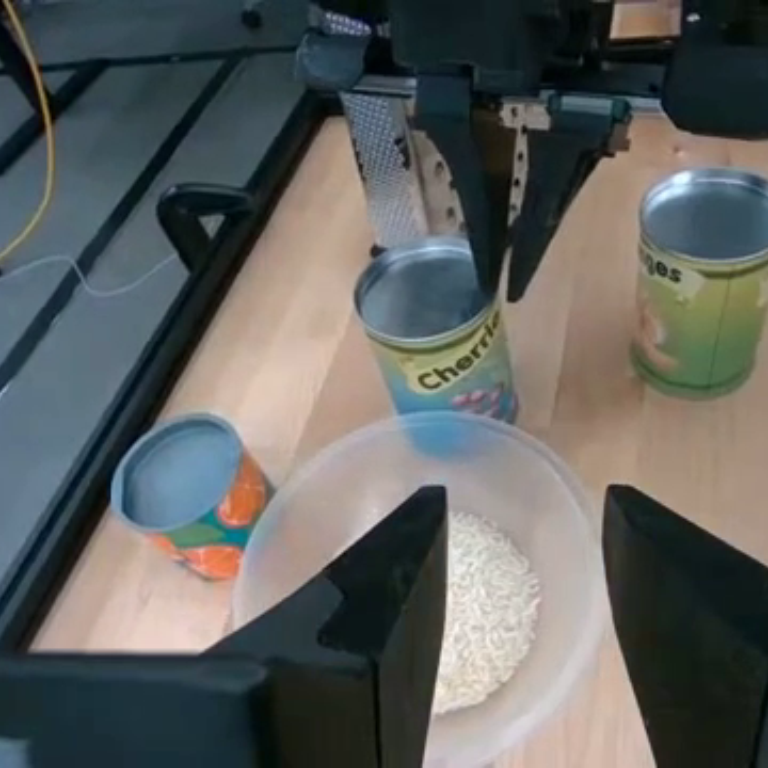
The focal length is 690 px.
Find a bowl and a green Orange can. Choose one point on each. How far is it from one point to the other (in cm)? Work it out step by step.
Bowl: at (459, 451), depth ≈ 32.9 cm
Green Orange can: at (188, 483), depth ≈ 32.6 cm
Offset across the image ≈ 12.9 cm
Depth offset = 32.9 − 32.6 = 0.3 cm
Distance = √(offset across the image² + depth offset²) = √(12.9² + 0.3²) = 12.9 cm
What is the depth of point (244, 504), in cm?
33.0
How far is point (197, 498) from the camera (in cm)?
32.0
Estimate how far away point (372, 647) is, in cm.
5.9
